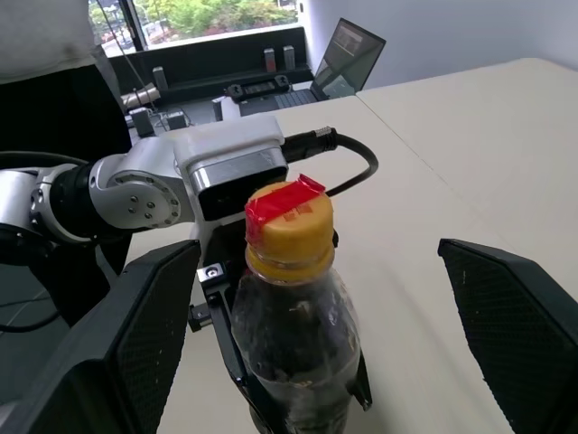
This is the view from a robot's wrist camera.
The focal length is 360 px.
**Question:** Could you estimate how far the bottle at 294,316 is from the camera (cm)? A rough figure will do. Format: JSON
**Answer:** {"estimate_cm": 12}

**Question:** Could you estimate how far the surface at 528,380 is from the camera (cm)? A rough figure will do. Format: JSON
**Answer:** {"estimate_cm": 7}

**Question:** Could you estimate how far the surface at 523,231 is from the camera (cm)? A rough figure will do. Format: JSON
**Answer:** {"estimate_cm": 37}

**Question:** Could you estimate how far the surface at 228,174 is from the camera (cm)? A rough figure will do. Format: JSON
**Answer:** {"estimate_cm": 14}

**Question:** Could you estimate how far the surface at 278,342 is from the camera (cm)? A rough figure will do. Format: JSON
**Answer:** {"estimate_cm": 12}

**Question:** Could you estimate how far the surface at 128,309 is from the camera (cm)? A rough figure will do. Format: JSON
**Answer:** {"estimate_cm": 6}

